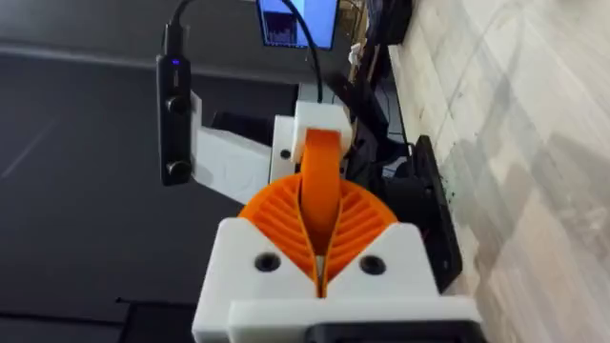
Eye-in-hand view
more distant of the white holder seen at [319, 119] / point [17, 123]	point [17, 123]
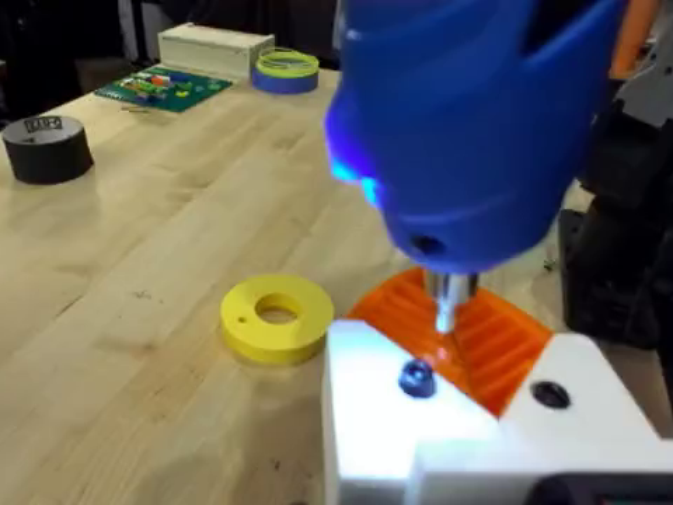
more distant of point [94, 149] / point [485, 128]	point [94, 149]
